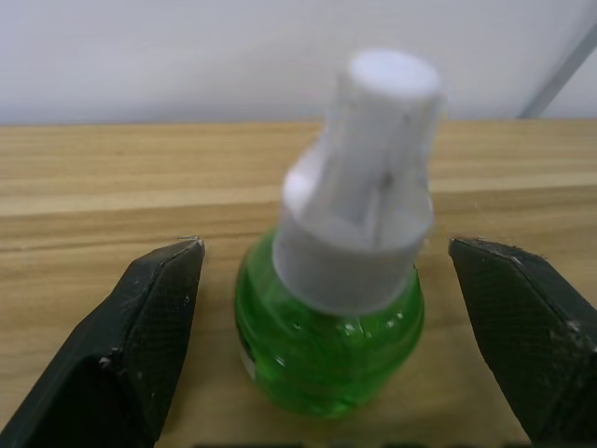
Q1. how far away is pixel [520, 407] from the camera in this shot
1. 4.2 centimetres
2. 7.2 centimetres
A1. 2

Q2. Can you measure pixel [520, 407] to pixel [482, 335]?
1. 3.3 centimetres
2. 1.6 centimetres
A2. 2

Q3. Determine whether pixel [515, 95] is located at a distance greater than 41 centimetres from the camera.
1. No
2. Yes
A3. 1

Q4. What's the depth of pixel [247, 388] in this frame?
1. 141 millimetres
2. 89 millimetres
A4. 2

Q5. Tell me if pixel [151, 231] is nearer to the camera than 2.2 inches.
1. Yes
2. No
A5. 2

